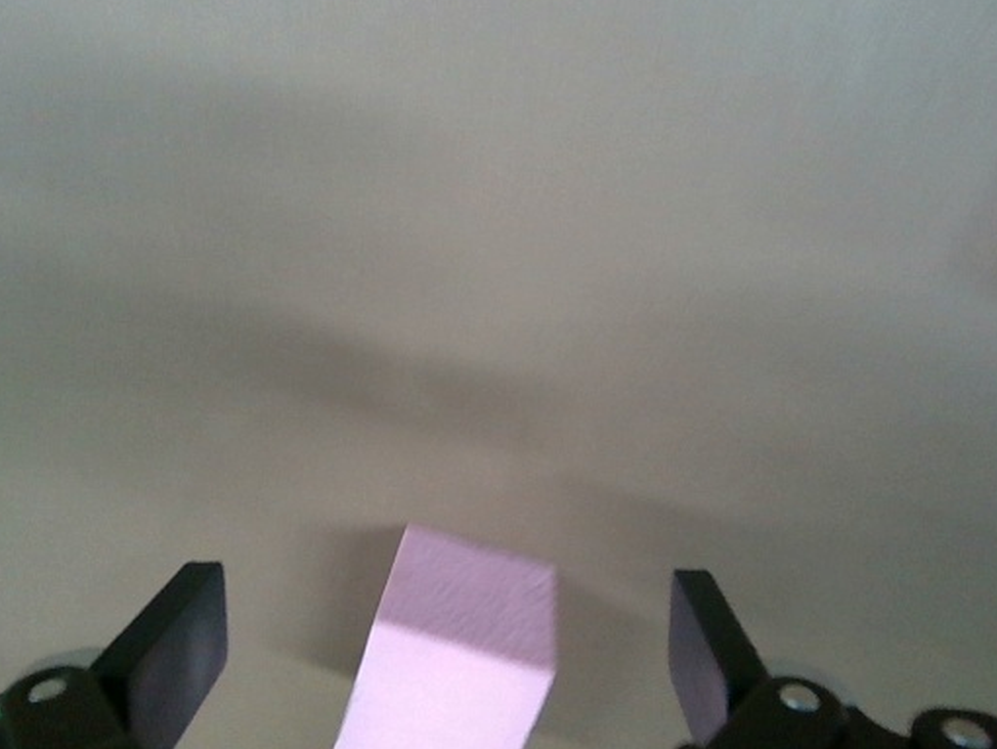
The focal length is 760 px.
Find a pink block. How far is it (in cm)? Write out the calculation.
Pixel: (452, 675)
Opposite edges: (367, 645), (544, 701)
Apparent size = √((544 - 367)² + (701 - 645)²) = 186 px
Actual size ≈ 5.8 cm
Distance from the camera = focal length · actual size / apparent size = 760 · 5.8 / 186 = 23.7 cm
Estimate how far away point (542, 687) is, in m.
0.233
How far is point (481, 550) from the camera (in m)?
0.280
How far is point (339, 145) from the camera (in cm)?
24.3
